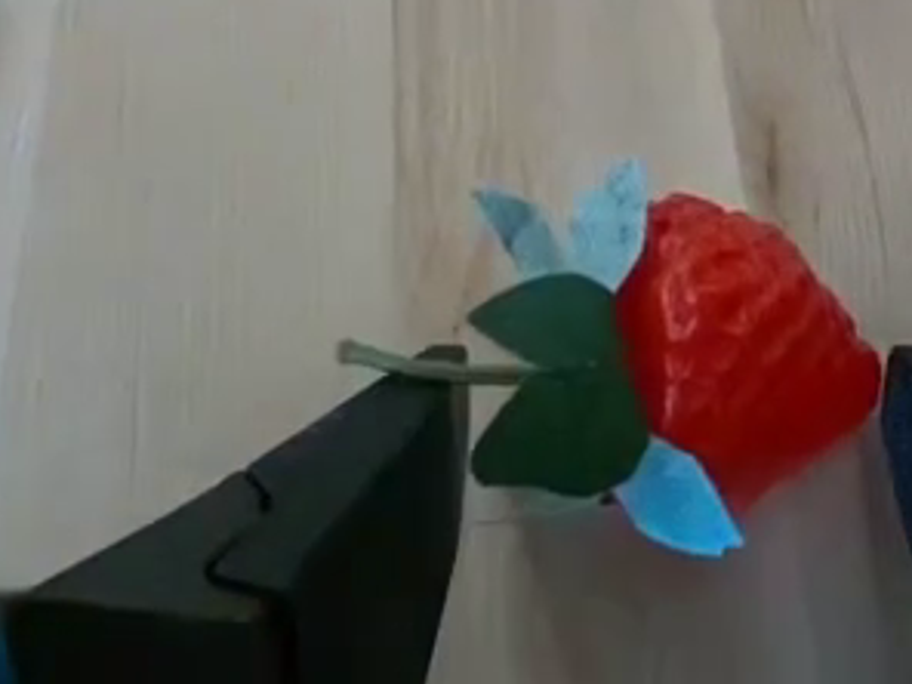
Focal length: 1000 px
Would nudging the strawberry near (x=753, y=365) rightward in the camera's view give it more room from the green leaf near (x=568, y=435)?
yes
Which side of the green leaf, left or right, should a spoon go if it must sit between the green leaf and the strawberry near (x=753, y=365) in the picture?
right
